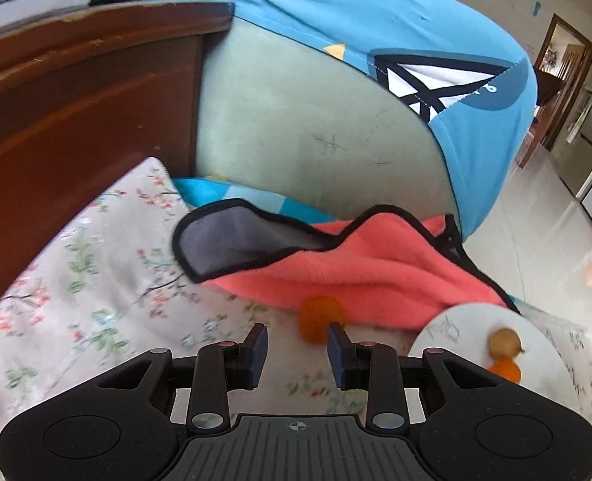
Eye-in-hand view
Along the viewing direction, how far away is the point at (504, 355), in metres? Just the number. 0.183
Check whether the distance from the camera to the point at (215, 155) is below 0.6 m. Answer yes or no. Yes
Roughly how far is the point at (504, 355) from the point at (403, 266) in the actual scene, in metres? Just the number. 0.109
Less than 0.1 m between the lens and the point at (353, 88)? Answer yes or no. No
